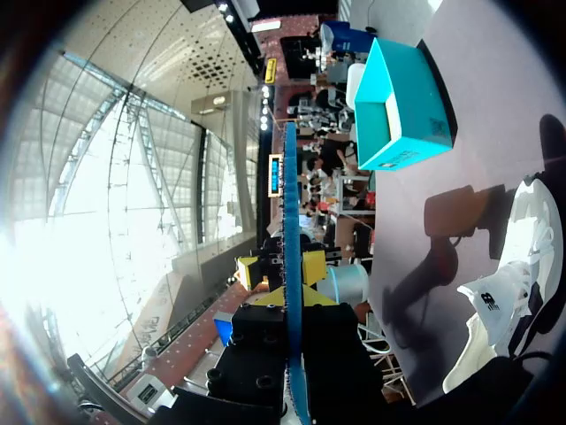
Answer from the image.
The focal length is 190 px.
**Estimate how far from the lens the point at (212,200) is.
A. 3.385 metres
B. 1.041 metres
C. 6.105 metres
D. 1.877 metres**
C.

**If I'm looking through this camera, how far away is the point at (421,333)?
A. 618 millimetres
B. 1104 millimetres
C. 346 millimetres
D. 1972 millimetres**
C.

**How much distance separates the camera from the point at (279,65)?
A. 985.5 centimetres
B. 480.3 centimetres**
B.

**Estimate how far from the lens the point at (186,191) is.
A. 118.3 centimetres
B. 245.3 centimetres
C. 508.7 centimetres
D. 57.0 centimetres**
C.

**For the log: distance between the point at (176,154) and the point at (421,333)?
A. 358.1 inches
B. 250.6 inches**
B.

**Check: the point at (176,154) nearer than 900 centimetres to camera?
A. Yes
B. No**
A.

